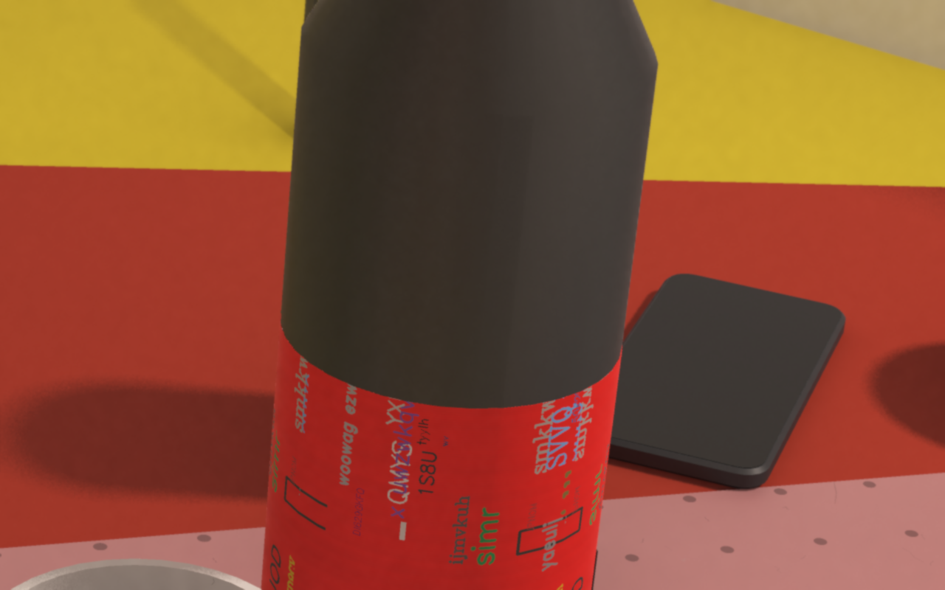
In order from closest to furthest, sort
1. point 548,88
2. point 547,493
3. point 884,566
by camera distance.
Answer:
point 548,88
point 547,493
point 884,566

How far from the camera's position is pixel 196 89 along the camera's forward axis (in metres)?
3.78

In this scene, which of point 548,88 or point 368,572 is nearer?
point 548,88

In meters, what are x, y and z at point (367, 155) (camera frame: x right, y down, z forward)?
(-0.025, -0.033, 0.685)

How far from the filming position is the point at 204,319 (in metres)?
1.08

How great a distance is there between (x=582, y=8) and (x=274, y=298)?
17.44 inches

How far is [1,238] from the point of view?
3.715ft

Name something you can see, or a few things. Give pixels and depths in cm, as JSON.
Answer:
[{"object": "phone", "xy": [718, 378], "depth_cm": 106.1}]

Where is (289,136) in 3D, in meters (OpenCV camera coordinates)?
(-0.231, -0.201, 3.669)

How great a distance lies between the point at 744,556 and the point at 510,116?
327 mm

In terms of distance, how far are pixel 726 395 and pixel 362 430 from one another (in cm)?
35.6

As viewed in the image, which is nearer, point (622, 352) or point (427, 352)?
point (427, 352)

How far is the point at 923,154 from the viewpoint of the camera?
3.81m

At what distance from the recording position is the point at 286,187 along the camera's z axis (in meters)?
1.20

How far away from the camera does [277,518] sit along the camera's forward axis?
749 millimetres

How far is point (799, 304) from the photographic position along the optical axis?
112.4 centimetres

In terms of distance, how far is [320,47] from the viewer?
0.69 m

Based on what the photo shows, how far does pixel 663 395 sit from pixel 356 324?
35.6 centimetres
